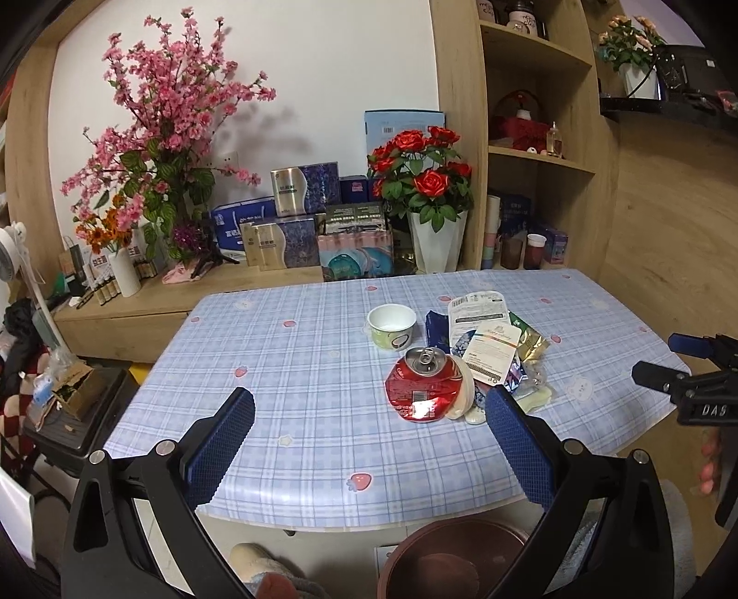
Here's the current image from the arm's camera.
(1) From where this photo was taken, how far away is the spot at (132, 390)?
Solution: 0.760 metres
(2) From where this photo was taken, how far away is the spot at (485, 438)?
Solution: 0.331 metres
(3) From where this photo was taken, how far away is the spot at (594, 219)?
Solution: 0.675 metres
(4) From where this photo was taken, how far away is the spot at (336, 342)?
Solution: 0.533 metres
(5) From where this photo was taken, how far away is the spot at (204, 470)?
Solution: 0.066 metres
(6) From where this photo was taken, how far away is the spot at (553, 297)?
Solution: 0.631 metres
